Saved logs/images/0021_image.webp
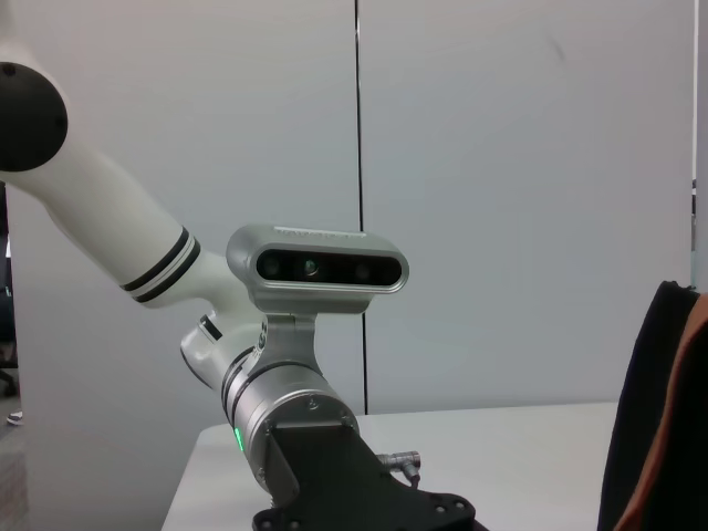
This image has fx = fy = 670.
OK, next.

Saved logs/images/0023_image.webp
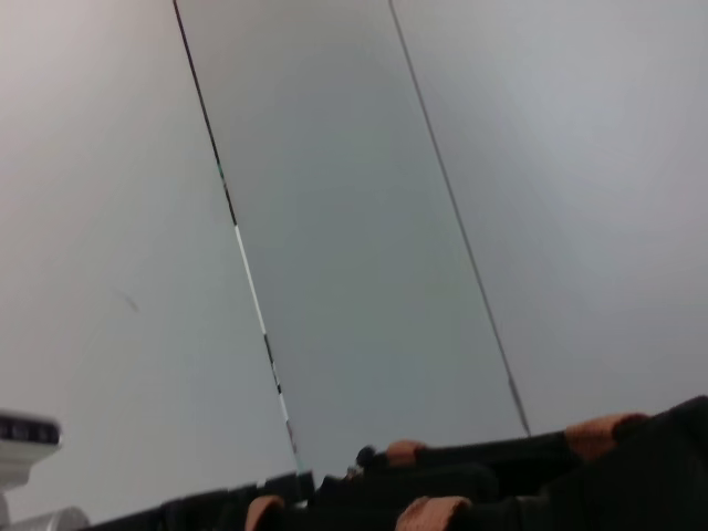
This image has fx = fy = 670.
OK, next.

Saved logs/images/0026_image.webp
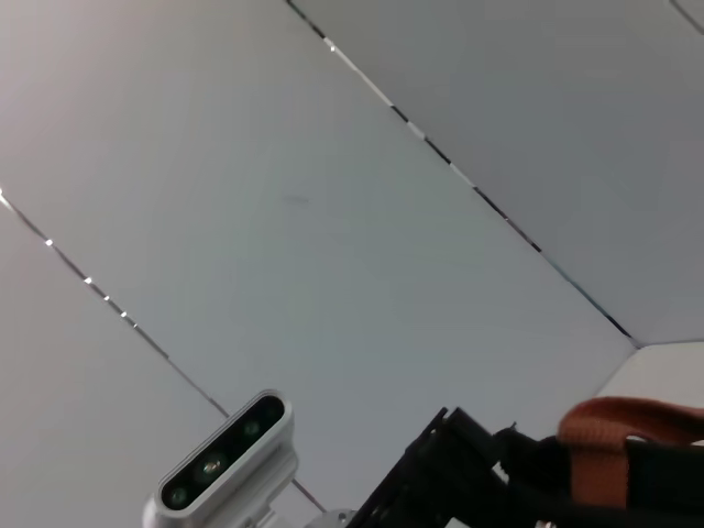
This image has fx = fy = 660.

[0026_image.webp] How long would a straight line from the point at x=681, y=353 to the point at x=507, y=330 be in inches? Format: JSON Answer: {"estimate_in": 7.9}
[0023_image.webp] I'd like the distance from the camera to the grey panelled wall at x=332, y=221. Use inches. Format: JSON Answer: {"estimate_in": 33.7}
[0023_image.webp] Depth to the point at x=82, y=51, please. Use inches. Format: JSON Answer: {"estimate_in": 38.4}
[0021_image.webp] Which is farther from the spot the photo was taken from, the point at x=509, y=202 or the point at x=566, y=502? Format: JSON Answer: {"estimate": "point at x=509, y=202"}
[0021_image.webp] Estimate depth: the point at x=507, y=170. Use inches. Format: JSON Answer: {"estimate_in": 33.3}
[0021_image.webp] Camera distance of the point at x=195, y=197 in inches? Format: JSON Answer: {"estimate_in": 32.2}
